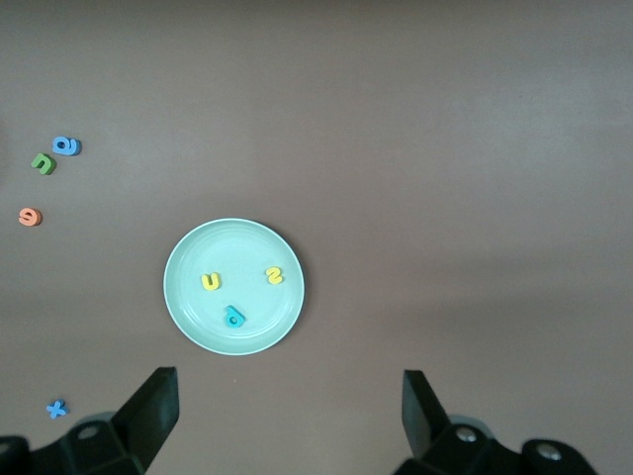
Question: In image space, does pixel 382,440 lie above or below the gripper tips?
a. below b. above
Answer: a.

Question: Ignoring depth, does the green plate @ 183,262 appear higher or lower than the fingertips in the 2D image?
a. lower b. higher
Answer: b.

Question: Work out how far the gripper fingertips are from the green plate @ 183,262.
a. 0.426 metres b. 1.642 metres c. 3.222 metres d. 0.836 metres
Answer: a.

